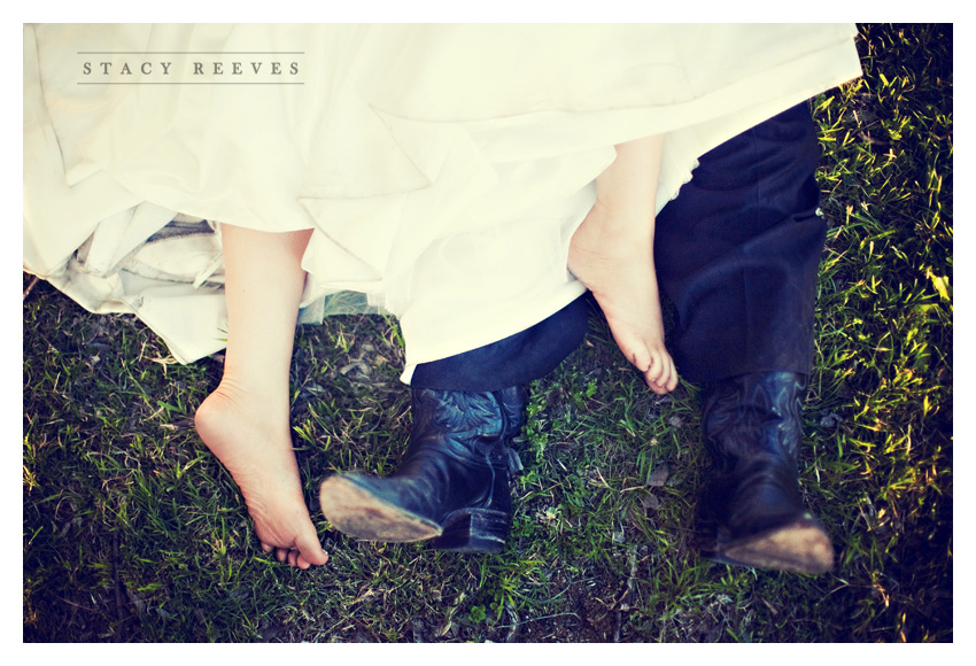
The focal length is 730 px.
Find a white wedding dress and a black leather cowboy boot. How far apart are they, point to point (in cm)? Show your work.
White wedding dress: pixel (369, 156), depth ≈ 76.1 cm
Black leather cowboy boot: pixel (439, 477), depth ≈ 89.2 cm
Gap across the image ≈ 36.3 cm
Depth gap = 89.2 − 76.1 = 13.1 cm
Distance = √(gap across the image² + depth gap²) = √(36.3² + 13.1²) = 38.6 cm
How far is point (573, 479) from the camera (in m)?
0.95
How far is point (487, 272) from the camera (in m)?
0.85
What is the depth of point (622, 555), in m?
0.93
